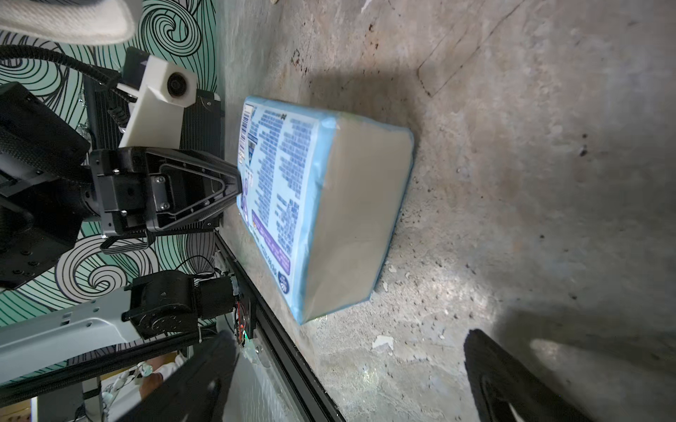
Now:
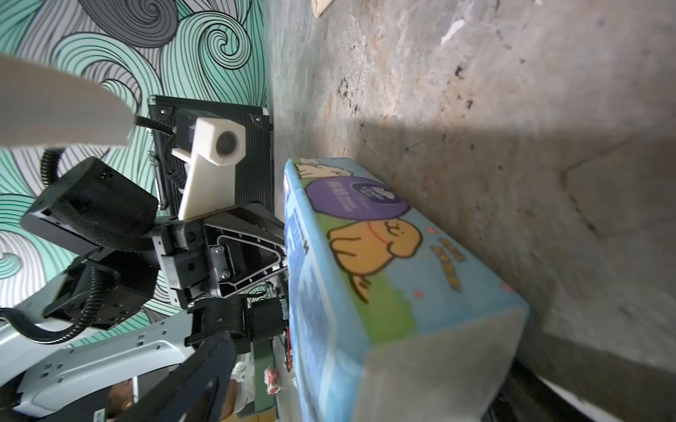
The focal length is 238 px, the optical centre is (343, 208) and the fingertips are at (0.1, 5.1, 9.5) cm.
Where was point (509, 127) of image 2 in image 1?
[395, 53]
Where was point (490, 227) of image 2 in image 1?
[388, 117]
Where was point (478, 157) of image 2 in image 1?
[381, 76]
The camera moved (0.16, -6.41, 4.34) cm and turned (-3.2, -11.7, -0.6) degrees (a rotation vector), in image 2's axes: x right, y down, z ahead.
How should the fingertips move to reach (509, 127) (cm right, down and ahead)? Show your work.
Same point in image 1: (395, 53)
Lens distortion: small, but non-square pixels can throw off triangulation
Depth by eye ≈ 7.9 cm
Right of the camera ≈ 5.5 cm
Down from the camera ≈ -2.5 cm
From the fingertips = (right, down, depth) - fingertips = (5.5, -2.5, 7.9) - (0.1, 5.1, 9.5) = (5.4, -7.6, -1.6) cm
Would the fingertips close on that exact spot? no
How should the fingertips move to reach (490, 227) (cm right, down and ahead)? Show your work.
Same point in image 1: (388, 117)
Lens distortion: small, but non-square pixels can throw off triangulation
Depth by eye ≈ 8.6 cm
Right of the camera = (x - centre x) · depth / focal length = (490 - 343) · 8.6 / 238 = 5.3 cm
Down from the camera = (y - centre y) · depth / focal length = (227 - 208) · 8.6 / 238 = 0.7 cm
From the fingertips = (right, down, depth) - fingertips = (5.3, 0.7, 8.6) - (0.1, 5.1, 9.5) = (5.2, -4.4, -0.9) cm
Would the fingertips close on that exact spot? no
